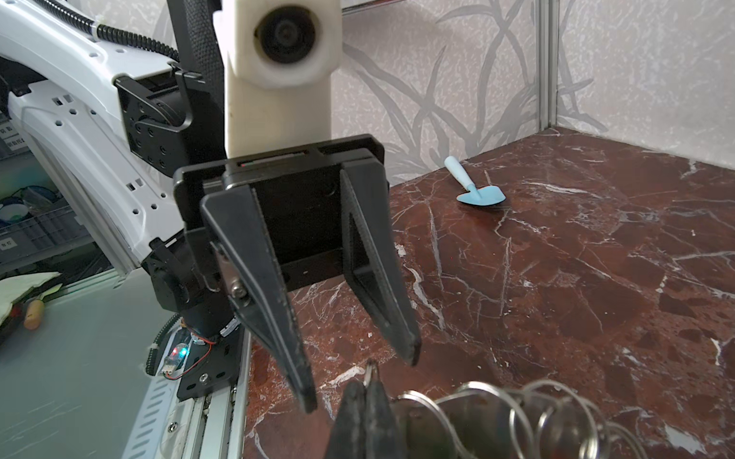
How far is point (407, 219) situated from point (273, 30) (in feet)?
1.619

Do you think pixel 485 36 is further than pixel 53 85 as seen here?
Yes

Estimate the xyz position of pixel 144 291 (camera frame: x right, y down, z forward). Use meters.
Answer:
(-0.416, 0.107, 0.598)

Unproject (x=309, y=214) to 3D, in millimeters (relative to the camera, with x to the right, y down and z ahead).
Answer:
(-29, -7, 160)

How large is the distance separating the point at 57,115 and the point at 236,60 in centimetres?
34.7

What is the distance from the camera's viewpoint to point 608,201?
48.2 centimetres

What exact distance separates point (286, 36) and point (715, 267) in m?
0.472

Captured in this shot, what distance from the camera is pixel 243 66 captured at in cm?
10.6

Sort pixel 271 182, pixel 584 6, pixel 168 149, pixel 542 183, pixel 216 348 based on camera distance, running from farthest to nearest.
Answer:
pixel 584 6 → pixel 542 183 → pixel 216 348 → pixel 168 149 → pixel 271 182

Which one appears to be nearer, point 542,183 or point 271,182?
point 271,182

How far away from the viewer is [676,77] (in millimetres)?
528

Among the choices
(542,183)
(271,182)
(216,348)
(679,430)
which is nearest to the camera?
(271,182)

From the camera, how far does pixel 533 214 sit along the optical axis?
0.501 metres

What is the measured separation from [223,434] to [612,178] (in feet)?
2.082

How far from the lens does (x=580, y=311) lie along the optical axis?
0.347 metres

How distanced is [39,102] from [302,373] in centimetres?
39.8

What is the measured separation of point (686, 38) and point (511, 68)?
0.993 feet

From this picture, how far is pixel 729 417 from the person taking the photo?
0.248 m

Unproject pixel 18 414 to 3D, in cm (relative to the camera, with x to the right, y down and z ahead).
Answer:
(-45.9, 22.7, 42.4)

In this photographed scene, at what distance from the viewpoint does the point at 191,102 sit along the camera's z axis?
210 mm

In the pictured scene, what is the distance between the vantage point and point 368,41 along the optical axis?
2.125 feet

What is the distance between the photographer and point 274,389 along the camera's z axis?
36.5 centimetres

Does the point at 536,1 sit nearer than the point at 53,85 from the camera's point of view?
No
